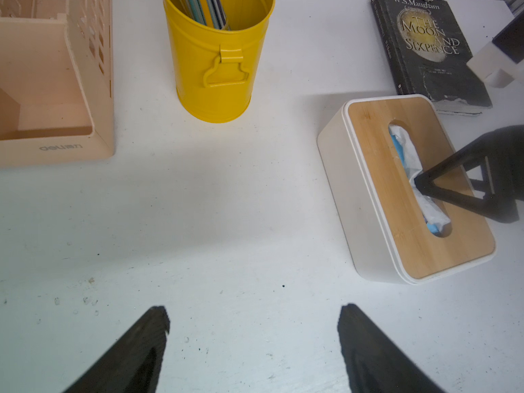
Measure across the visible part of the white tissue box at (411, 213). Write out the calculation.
Real span ≈ 17.5 cm
Edges: (373, 97), (433, 278)
Apparent span = sqrt((433 - 373)^2 + (278 - 97)^2) = 191 px
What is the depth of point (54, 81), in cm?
20.6
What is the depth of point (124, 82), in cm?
26.5
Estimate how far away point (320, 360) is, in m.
0.218
